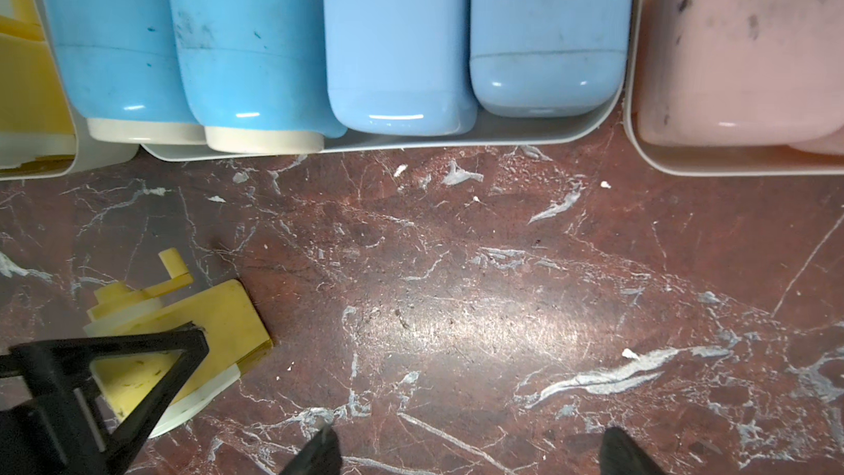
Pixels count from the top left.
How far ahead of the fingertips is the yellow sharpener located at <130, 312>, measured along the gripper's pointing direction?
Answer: 10.0 cm
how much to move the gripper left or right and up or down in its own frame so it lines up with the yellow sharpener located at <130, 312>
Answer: 19.8 cm left / 3.5 cm down
